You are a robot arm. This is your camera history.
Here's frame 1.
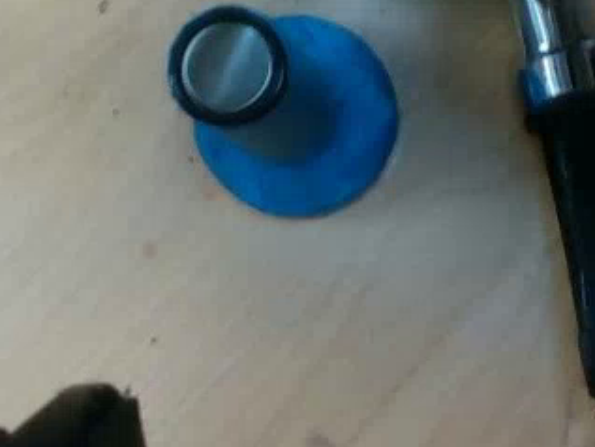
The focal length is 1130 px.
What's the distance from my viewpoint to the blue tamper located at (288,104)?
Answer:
0.229 m.
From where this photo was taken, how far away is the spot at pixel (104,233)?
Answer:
0.301 m.
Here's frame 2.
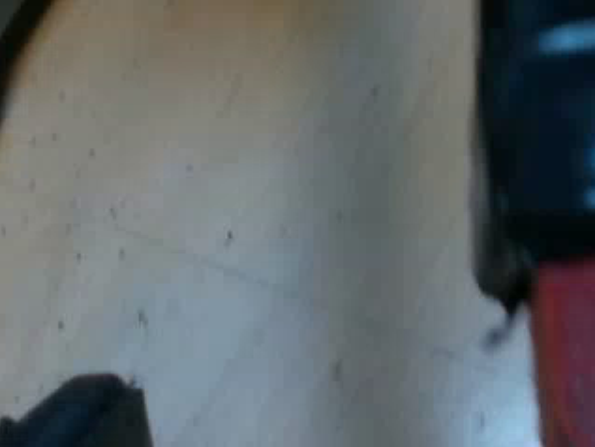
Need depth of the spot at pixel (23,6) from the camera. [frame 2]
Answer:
0.295 m.
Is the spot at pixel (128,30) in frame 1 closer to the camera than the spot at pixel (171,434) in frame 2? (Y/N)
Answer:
N.
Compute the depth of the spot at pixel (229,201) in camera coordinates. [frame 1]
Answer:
0.295 m.
